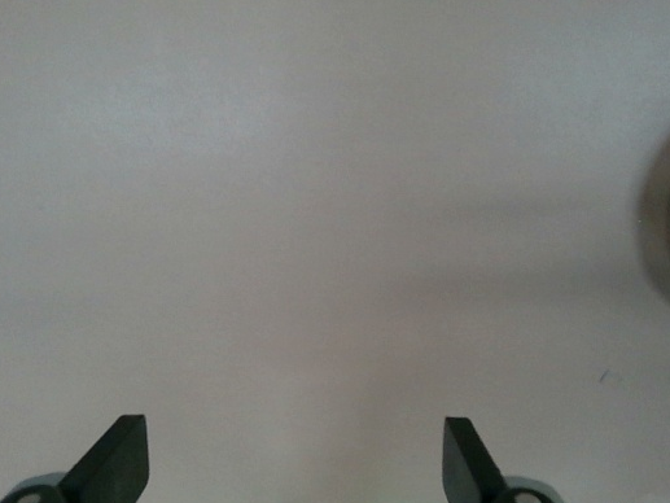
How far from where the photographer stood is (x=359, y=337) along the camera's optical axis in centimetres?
64.5

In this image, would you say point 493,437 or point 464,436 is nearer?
point 464,436

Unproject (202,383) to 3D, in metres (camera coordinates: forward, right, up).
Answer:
(0.664, -0.176, -0.176)

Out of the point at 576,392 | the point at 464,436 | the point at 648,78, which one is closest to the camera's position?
the point at 464,436

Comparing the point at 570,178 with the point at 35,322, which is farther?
the point at 35,322

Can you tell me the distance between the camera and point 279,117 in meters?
0.59

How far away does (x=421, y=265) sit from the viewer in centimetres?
62.3

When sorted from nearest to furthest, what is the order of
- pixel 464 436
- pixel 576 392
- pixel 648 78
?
pixel 464 436
pixel 648 78
pixel 576 392

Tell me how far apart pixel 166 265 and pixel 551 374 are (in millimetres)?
513

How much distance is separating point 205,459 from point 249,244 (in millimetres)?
312

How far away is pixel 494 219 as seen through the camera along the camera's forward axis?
611mm

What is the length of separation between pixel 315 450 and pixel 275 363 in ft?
0.45

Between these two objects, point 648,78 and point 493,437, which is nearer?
point 648,78

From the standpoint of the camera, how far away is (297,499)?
27.33 inches

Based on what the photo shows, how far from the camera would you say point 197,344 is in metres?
0.65

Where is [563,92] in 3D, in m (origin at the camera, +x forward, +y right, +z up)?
(0.581, 0.262, 0.183)

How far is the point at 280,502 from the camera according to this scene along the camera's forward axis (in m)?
0.70

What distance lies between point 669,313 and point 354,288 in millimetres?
395

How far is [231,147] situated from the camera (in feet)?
1.97

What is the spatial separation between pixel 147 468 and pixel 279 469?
58.6cm

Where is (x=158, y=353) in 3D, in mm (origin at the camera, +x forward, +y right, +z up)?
(658, -233, -135)

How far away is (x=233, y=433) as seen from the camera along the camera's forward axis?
2.222ft

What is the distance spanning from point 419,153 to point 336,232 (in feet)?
0.45
